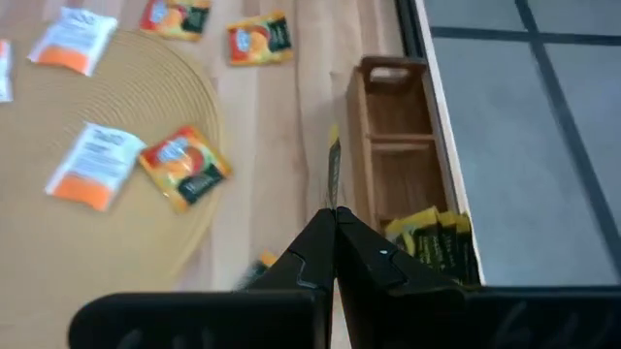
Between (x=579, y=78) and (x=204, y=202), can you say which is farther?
(x=579, y=78)

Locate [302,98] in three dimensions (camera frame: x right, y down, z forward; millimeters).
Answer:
(-8, -85, 364)

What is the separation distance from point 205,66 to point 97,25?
13.8 cm

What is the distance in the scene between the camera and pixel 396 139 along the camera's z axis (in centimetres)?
29.9

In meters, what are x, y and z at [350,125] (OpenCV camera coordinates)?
(0.046, -0.052, 0.352)

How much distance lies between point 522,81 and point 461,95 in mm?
335

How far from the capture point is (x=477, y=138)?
53.46 inches

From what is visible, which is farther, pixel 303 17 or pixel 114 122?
pixel 303 17

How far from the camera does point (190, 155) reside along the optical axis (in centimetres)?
31.8

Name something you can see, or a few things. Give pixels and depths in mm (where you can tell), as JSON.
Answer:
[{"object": "brown wooden tray", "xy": [388, 126], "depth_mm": 350}, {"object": "green-yellow sachet", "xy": [333, 199]}]

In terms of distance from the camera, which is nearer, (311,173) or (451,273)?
(451,273)

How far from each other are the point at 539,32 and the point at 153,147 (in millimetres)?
2004

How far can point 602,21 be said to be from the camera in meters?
1.680

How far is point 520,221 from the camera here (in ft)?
4.028

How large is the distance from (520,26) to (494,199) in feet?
3.299

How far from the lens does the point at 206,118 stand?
13.47 inches

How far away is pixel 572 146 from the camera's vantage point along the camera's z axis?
1.375 metres

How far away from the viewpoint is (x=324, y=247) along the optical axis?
0.076 metres
